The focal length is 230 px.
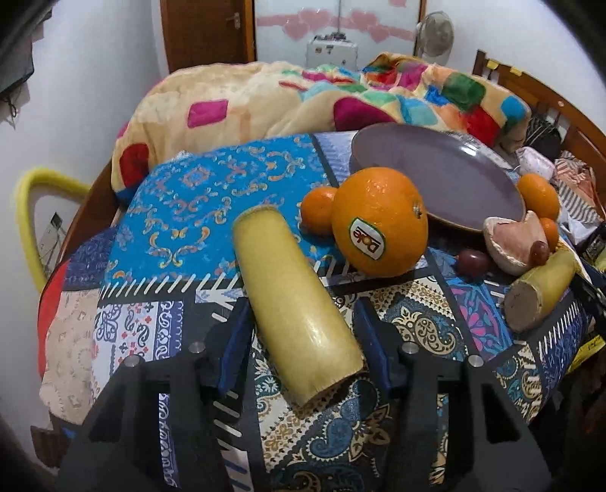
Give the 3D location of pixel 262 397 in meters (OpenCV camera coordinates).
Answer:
(-0.020, 0.073, 0.091)

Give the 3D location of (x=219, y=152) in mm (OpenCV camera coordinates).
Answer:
(-95, -103, 236)

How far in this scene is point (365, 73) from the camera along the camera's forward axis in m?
0.84

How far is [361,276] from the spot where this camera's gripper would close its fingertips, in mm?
38

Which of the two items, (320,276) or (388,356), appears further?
(320,276)

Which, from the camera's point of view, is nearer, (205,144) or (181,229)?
(181,229)

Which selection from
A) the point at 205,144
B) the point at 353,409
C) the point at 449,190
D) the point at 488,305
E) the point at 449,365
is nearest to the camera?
the point at 449,365

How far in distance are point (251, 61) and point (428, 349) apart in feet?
6.78

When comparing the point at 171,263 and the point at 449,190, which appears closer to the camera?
the point at 171,263

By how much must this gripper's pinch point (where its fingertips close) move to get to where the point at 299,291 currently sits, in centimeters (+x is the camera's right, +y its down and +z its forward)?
(-0.2, -1.4, -2.9)

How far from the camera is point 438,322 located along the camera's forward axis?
113 millimetres

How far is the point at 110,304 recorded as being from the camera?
0.392 feet

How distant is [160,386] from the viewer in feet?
0.19

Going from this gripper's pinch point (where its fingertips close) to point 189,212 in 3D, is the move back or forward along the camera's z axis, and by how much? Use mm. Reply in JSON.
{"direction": "forward", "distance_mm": 47}

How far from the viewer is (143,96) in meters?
1.38

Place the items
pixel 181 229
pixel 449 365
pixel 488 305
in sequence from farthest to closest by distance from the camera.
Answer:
pixel 181 229
pixel 488 305
pixel 449 365

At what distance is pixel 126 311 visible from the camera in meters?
0.12

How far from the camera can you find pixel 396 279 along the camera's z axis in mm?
134

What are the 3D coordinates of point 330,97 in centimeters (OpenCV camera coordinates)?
(5.2, -28.8, 38.9)

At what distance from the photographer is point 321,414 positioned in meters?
0.09

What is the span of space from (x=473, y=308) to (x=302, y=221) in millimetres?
130

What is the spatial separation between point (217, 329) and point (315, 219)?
91 millimetres

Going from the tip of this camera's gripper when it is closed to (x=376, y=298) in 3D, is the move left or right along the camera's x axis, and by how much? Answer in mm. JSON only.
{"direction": "right", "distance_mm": 42}

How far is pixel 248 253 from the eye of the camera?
12.2cm

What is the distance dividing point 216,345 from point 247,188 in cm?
14.7

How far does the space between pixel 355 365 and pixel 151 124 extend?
2.003 ft

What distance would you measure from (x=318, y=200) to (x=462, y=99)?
0.75 m
